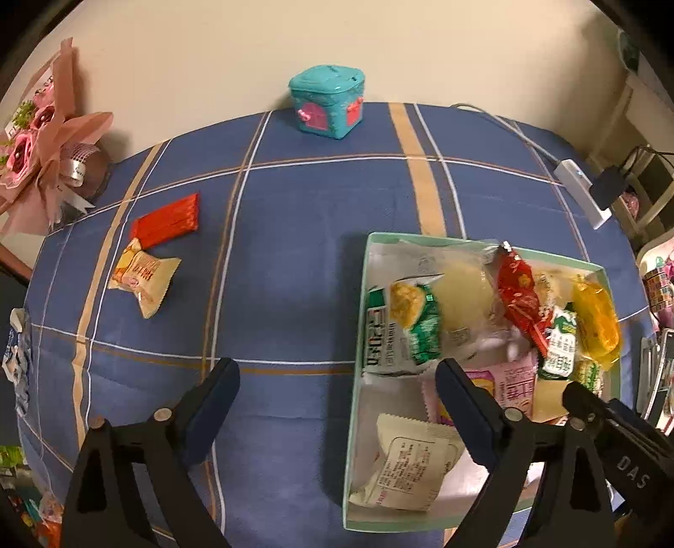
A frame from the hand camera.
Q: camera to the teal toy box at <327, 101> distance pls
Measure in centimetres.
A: 24.4
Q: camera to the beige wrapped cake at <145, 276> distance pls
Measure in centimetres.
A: 20.1
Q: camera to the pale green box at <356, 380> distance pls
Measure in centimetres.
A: 16.8
